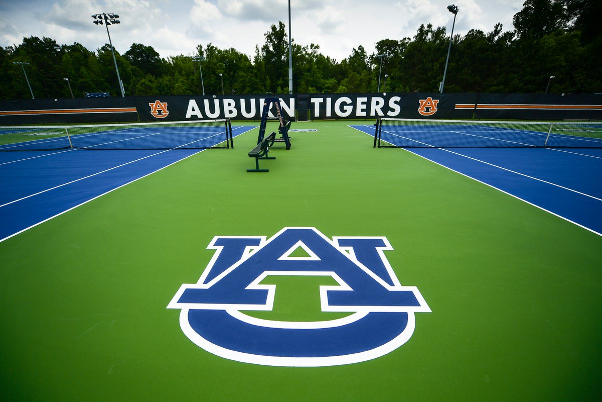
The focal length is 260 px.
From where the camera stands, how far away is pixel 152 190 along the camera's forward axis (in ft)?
24.3

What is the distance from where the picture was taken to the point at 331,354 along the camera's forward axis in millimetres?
2582

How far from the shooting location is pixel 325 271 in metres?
3.85

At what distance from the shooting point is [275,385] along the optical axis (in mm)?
2305

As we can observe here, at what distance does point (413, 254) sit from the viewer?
4281 millimetres

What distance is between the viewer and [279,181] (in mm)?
8008

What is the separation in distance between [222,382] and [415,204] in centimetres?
547

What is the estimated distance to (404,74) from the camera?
63250 millimetres

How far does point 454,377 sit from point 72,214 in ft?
24.8

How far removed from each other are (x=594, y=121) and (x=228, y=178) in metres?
36.3

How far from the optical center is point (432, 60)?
54.9 m

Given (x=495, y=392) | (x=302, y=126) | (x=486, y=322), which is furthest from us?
(x=302, y=126)

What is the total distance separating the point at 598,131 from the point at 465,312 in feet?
89.5

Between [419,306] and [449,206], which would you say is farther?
[449,206]

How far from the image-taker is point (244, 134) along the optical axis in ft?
61.4

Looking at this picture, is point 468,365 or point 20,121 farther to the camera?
point 20,121

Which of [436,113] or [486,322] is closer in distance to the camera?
[486,322]

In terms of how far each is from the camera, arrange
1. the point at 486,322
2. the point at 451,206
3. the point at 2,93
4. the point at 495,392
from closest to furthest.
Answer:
1. the point at 495,392
2. the point at 486,322
3. the point at 451,206
4. the point at 2,93

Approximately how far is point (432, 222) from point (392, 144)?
9.83 m

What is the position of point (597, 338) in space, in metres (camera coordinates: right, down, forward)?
(3.11, 1.44, 2.76)

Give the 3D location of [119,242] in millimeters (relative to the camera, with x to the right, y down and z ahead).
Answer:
(-3255, 752, 4723)

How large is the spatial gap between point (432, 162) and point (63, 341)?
1109 centimetres

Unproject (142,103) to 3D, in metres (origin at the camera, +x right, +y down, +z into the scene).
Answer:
(-16.10, -9.84, 26.67)
